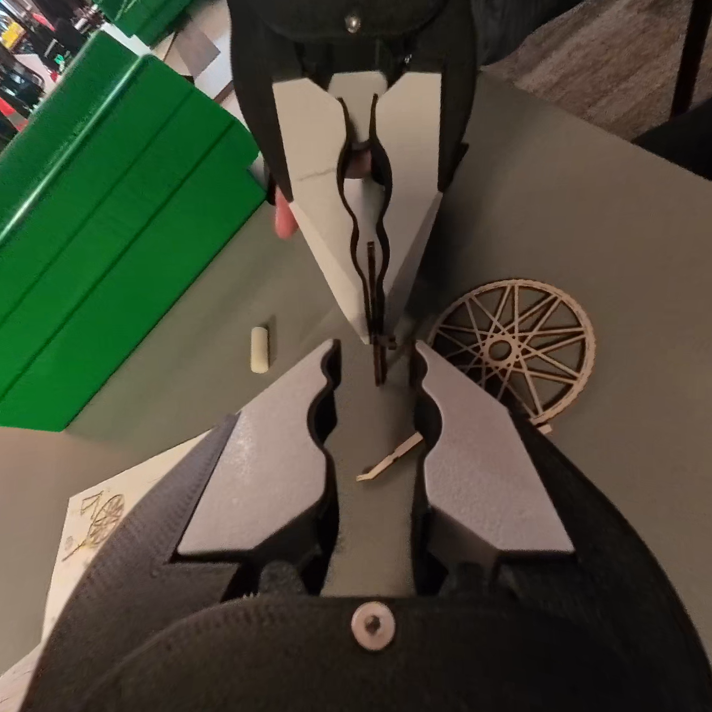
Looking through the camera, pixel x=172, y=433 is about 9in away.
Looking through the camera, pixel x=278, y=149 is about 6in away.
Looking through the camera, pixel x=401, y=256 is about 6in away.
